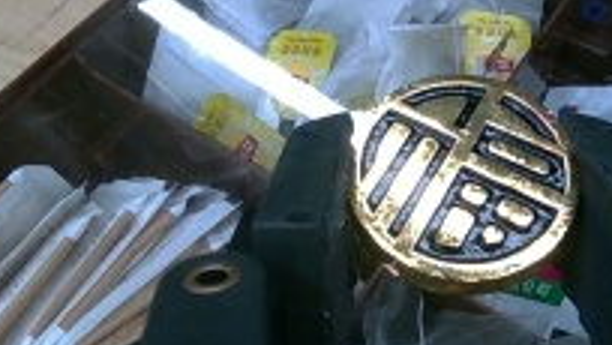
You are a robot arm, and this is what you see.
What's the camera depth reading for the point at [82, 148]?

9.2 inches.

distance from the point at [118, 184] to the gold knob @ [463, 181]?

6.6 inches.

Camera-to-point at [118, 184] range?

9.2 inches.

